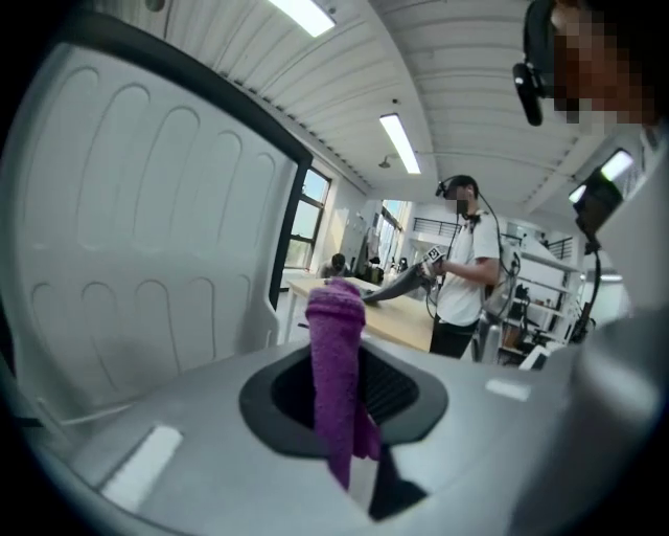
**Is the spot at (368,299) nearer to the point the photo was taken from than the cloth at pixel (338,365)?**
No.

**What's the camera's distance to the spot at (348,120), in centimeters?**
164.9

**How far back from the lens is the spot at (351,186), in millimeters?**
3158

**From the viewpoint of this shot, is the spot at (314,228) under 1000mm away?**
No.

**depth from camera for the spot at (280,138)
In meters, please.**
0.146

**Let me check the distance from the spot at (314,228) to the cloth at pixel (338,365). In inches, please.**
124.6

